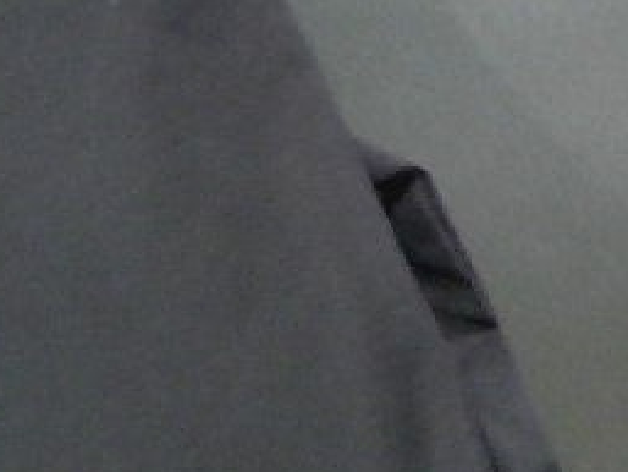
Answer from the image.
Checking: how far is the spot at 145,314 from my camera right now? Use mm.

That's 215 mm.

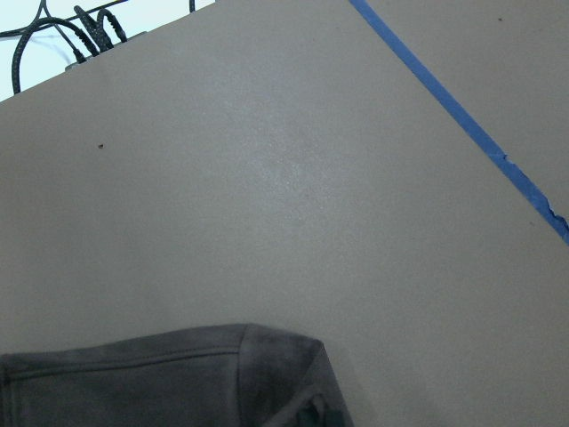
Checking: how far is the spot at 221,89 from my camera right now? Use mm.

That's 294 mm.

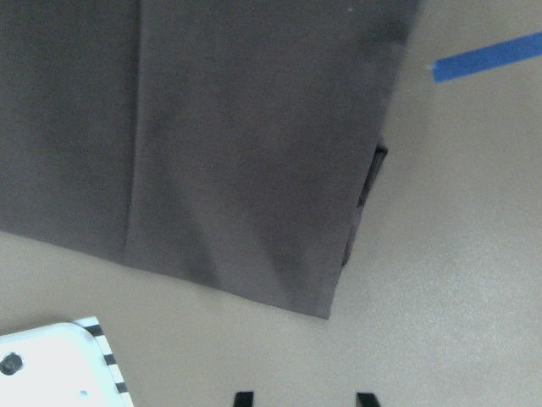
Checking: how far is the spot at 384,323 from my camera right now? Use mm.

That's 237 mm.

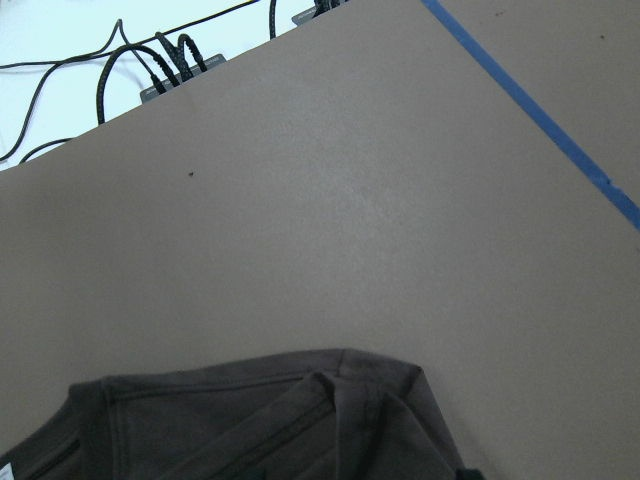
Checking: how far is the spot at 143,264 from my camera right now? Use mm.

That's 293 mm.

